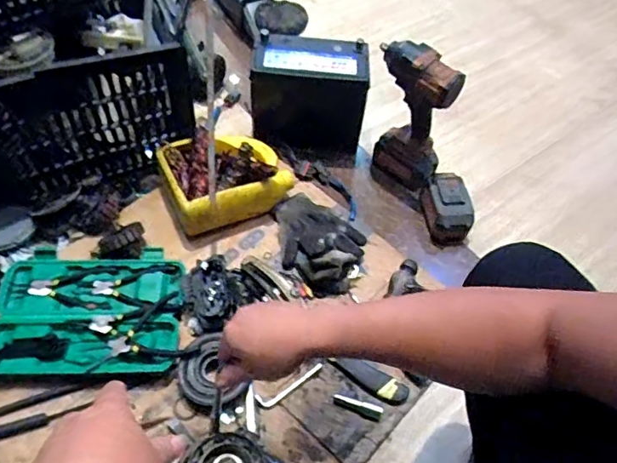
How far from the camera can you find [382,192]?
3.690 feet

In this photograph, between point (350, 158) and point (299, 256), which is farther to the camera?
point (350, 158)

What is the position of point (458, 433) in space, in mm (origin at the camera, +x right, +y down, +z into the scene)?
(234, 316, 798)

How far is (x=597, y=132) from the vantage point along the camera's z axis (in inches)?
55.34

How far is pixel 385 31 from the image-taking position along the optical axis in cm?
190.7

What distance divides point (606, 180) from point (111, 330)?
121.8 cm

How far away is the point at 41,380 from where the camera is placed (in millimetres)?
806

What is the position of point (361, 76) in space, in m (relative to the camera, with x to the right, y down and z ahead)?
(0.104, -0.304, 1.008)

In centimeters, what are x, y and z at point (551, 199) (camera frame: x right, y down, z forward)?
(58.1, -7.6, 121.3)

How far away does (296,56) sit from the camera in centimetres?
100.9

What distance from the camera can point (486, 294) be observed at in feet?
1.548

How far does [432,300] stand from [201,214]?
54.4 centimetres

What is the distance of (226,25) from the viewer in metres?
1.409

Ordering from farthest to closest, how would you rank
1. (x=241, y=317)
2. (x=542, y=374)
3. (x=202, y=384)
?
(x=202, y=384) → (x=241, y=317) → (x=542, y=374)

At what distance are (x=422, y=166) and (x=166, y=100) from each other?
1.746ft

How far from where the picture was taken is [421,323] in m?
0.475

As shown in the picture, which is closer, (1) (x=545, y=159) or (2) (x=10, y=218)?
(2) (x=10, y=218)

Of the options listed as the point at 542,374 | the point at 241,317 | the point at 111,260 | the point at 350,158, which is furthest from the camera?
the point at 350,158

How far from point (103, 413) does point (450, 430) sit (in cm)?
61.1

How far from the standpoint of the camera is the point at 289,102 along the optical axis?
3.554ft

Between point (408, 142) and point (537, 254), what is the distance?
575 mm

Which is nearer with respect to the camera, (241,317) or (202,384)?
(241,317)

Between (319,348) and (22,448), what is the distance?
0.537 m
